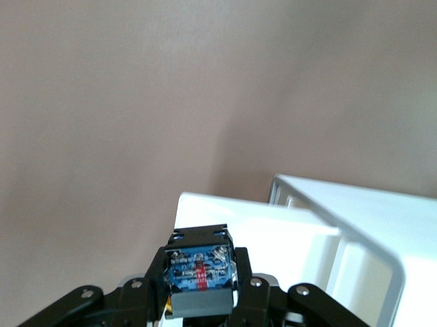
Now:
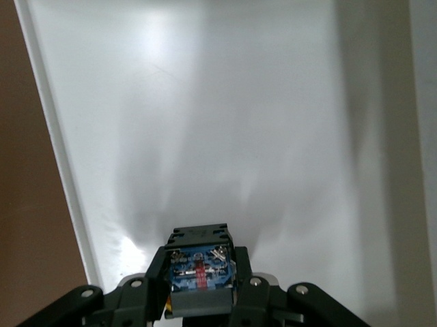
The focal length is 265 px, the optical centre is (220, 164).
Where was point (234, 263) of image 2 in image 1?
on the gripper
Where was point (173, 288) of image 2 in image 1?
moved
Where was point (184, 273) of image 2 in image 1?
moved
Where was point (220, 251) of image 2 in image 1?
moved
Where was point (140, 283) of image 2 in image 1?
on the gripper
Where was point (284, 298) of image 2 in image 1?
on the gripper
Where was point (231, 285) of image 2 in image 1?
moved
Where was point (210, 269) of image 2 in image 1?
moved
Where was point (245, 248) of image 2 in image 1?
on the gripper
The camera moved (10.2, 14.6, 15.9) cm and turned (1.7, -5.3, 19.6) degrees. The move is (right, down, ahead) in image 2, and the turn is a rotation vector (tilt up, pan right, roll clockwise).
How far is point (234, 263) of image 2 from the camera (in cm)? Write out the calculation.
Same point in image 1: it moves with the camera, so can't triangulate
Depth ≈ 13.9 cm
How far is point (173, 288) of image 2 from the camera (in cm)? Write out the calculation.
Same point in image 1: it moved, so can't triangulate
Depth ≈ 13.3 cm
